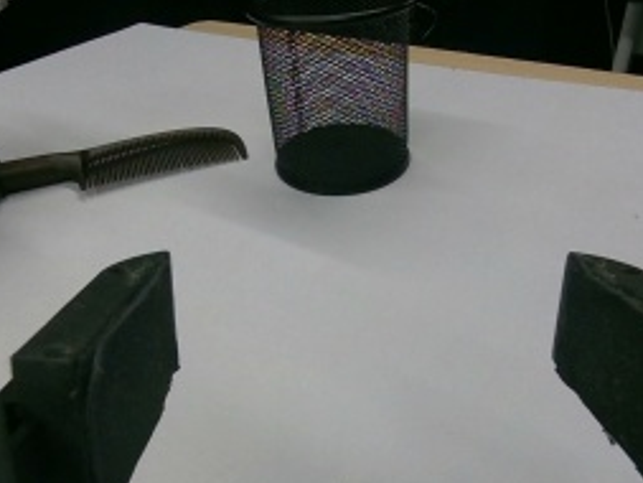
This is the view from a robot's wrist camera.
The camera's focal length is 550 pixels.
Where along the depth axis is the comb at (120,161), counting from the camera?
0.356 m.
Work out how far the cup at (336,80) is from the camera's viewpoint.
0.276 m.
The spot at (527,100) further away than the spot at (499,359)? Answer yes or no.
Yes.
What's the straight distance from the spot at (39,377) over to the comb at (120,161)?
0.317 m.
